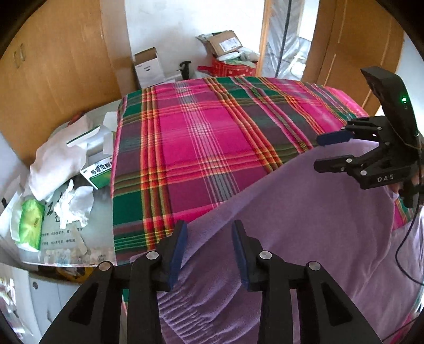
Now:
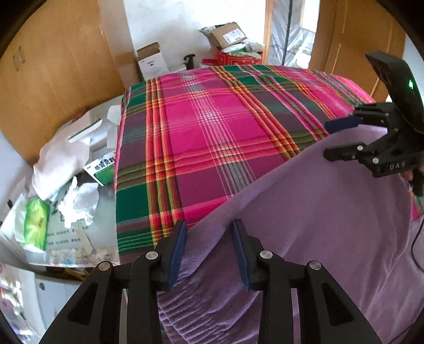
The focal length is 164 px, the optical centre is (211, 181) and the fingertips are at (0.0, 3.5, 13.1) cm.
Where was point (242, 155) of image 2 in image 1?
[227, 168]
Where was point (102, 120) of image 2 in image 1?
[99, 127]
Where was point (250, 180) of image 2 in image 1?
[234, 190]
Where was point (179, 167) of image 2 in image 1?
[170, 177]
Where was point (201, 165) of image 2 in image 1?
[190, 175]
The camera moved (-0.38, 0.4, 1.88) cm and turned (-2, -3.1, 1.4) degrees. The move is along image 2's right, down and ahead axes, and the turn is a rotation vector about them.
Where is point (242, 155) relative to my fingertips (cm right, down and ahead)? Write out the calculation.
Same point in image 1: (227, 168)
Lens distortion: small
With the camera's turn undone = (227, 168) rotated by (2, 3.1, -1.4) degrees = (236, 162)
Disparity in y = 162 - 155 = 7 px, too small to triangulate
Depth ~ 16.6 cm
Right of the camera = (x - centre x) * depth / focal length = (242 - 211) * 16.6 / 164 = 3.1 cm
Down from the camera = (y - centre y) * depth / focal length = (155 - 181) * 16.6 / 164 = -2.6 cm
Offset = (right, down, depth) - fingertips = (3.1, -2.6, 16.6) - (0.0, 3.5, 13.1) = (3.1, -6.1, 3.5) cm
Is that point where the fingertips would close? no
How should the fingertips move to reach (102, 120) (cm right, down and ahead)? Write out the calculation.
Same point in image 1: (99, 127)
Lens distortion: too large to triangulate
Depth ~ 21.2 cm
Right of the camera ~ -18.0 cm
Down from the camera ~ -10.1 cm
Offset = (right, down, depth) - fingertips = (-18.0, -10.1, 21.2) - (0.0, 3.5, 13.1) = (-18.0, -13.6, 8.1) cm
Is that point where the fingertips would close? no
